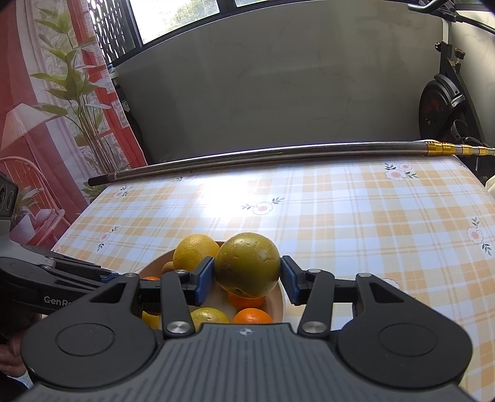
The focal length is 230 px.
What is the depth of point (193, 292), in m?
0.091
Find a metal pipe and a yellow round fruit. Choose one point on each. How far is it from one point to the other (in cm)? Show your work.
Metal pipe: at (389, 148), depth ≈ 37.7 cm
Yellow round fruit: at (246, 268), depth ≈ 11.6 cm
Offset in the image plane ≈ 31.2 cm
Depth offset = 37.7 − 11.6 = 26.1 cm
Total distance = √(offset in the image plane² + depth offset²) = √(31.2² + 26.1²) = 40.7 cm
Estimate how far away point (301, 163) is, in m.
0.436
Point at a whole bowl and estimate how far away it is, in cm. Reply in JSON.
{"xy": [217, 299], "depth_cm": 24.0}
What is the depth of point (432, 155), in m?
0.345
